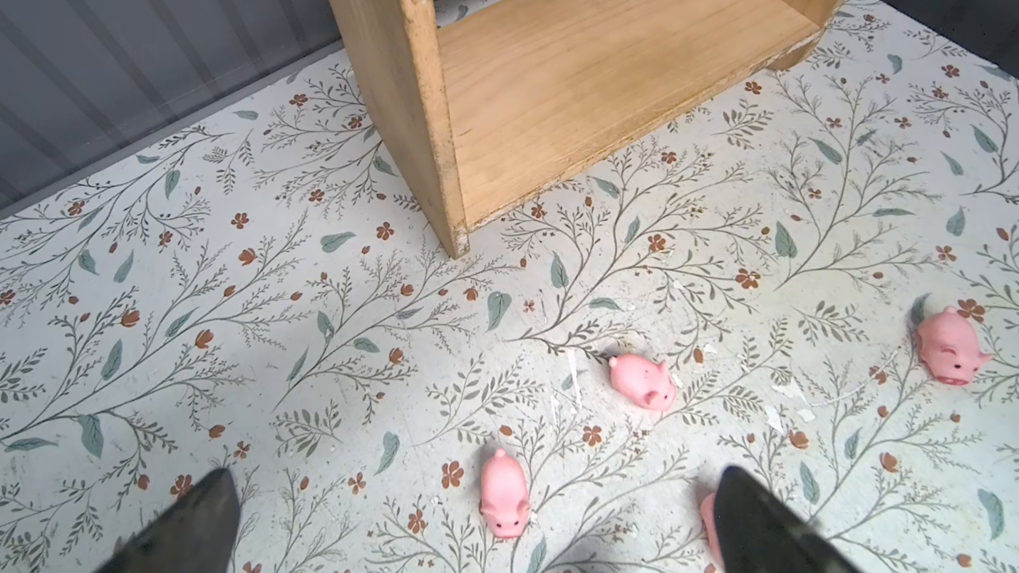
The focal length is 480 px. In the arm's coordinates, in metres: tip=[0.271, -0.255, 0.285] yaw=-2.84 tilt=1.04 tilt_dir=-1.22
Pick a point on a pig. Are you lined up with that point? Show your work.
Pig: at (505, 494)
Where the gripper would land if it went straight down: (504, 534)
Error right in the image ~ 0.002 m
Error up in the image ~ 0.021 m
Image right, in the arm's axes = (cos(yaw), sin(yaw)) = (cos(-2.84), sin(-2.84)) = (-0.955, -0.297)
Image up, in the arm's axes = (-sin(yaw), cos(yaw)) = (0.297, -0.955)
Move = error right * image right + error up * image up = 0.002 * (-0.955, -0.297) + 0.021 * (0.297, -0.955) = (0.004, -0.021) m
Goal = tip + move = (0.271, -0.255) + (0.004, -0.021) = (0.275, -0.276) m
Length of the move = sqrt(0.004**2 + (-0.021)**2) = 0.021 m
Lined up (within 0.02 m)? 0.021 >= 0.02, so no
